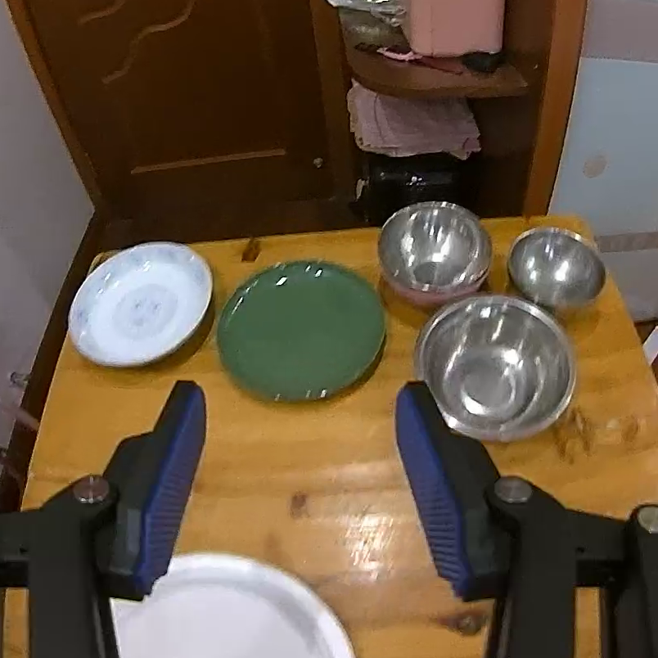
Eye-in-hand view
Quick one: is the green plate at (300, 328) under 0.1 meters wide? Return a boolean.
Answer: false
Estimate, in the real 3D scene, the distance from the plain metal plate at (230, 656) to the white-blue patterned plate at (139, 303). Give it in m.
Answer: 0.405 meters
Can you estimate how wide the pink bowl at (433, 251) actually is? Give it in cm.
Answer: 12.0 centimeters
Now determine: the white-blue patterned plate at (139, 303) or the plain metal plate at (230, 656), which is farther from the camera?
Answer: the white-blue patterned plate
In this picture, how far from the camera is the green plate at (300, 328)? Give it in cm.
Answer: 52.5 centimeters
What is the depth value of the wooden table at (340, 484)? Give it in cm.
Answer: 41.1 centimeters
